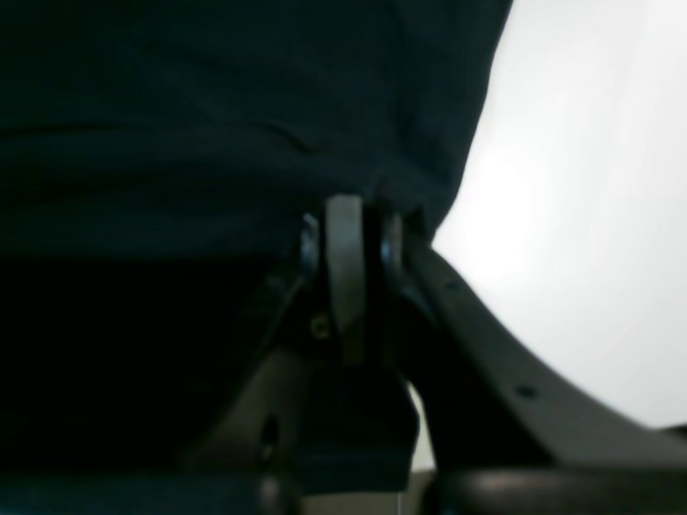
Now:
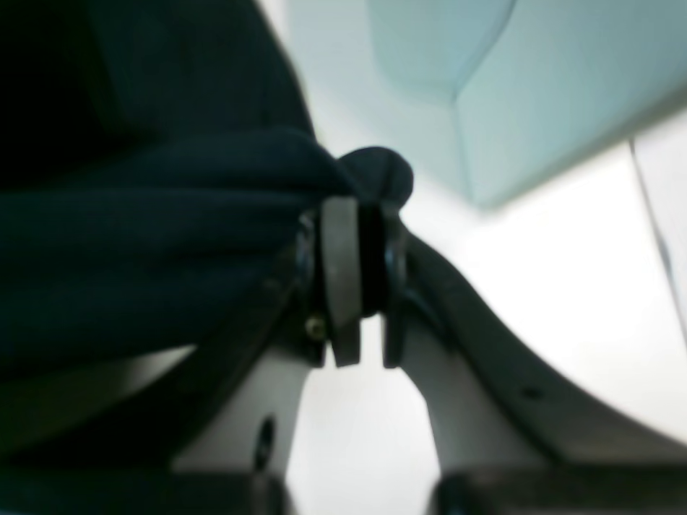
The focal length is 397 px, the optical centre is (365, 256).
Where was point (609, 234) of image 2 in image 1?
out of view
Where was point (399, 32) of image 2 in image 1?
out of view
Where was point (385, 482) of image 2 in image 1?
[566, 44]
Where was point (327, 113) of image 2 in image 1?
out of view
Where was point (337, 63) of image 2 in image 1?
out of view
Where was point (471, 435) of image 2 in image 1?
on the gripper
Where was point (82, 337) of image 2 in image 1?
out of view
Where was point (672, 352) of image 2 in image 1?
out of view
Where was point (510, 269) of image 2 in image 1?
out of view
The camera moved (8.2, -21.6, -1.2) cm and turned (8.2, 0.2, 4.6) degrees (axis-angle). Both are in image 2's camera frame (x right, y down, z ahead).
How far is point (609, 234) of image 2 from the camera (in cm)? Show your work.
In image 1: out of view, so can't triangulate
Estimated depth ~ 30.6 cm
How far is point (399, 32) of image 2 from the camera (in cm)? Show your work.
In image 1: out of view, so can't triangulate
Estimated depth ~ 30.5 cm
